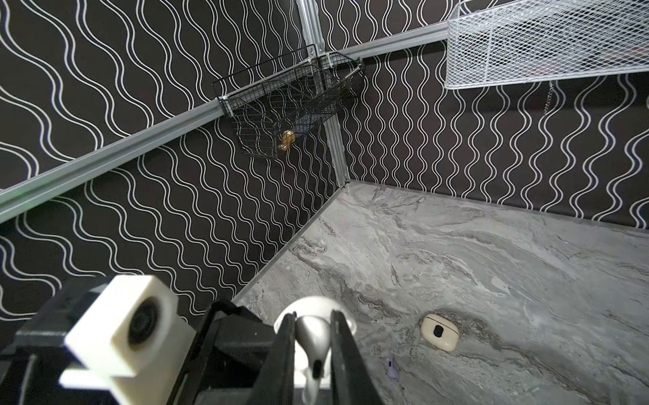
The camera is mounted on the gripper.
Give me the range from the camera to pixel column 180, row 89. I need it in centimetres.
It's roughly 44.2 centimetres from the lens.
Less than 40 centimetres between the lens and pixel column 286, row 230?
nope
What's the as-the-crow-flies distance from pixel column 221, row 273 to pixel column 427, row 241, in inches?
Approximately 20.4 inches.
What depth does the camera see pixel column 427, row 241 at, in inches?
Its depth is about 21.5 inches.
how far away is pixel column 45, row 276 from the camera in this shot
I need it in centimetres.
Maybe 34.9 centimetres.
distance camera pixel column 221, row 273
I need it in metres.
Maybe 0.581 metres.
